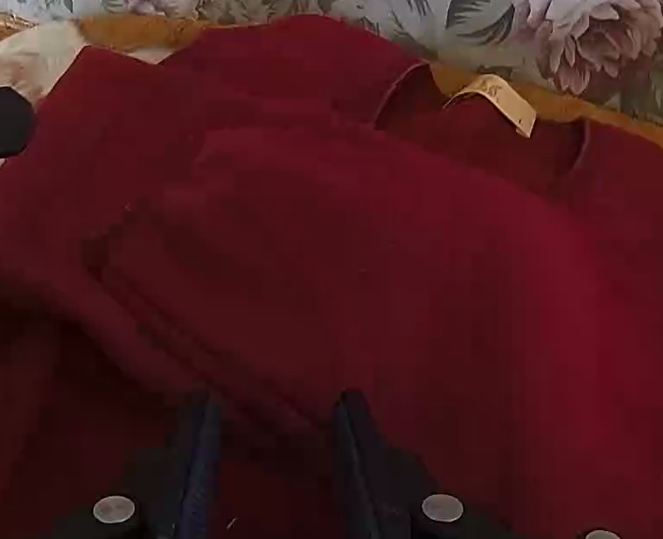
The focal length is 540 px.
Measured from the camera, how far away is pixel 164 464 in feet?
0.285

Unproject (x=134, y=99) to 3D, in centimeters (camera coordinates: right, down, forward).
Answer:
(-8.1, -7.2, 20.6)

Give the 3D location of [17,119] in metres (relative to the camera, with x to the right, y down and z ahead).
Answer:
(-0.081, -0.040, 0.119)

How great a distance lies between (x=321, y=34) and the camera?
233mm

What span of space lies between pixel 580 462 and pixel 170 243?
0.129 metres

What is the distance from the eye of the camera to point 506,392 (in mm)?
128

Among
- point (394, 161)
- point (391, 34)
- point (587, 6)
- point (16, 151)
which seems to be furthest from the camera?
point (391, 34)

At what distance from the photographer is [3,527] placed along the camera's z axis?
0.116 meters

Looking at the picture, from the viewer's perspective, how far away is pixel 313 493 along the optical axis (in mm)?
127

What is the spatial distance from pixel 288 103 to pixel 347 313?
0.343ft

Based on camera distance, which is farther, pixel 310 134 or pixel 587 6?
pixel 587 6

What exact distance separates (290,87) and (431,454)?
0.521 ft

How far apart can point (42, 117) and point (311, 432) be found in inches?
7.08

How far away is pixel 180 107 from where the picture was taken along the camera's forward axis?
202 millimetres

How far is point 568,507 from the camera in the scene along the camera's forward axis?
11.2 cm

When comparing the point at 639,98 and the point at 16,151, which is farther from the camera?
the point at 639,98

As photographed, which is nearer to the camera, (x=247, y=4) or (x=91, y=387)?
(x=91, y=387)

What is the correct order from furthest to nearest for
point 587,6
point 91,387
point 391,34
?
point 391,34 > point 587,6 > point 91,387

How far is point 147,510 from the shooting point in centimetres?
7.5

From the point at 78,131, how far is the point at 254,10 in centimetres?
16.4

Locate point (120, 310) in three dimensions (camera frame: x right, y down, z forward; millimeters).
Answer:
(-60, 12, 145)

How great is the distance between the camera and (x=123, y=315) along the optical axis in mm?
144

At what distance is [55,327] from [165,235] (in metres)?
0.046
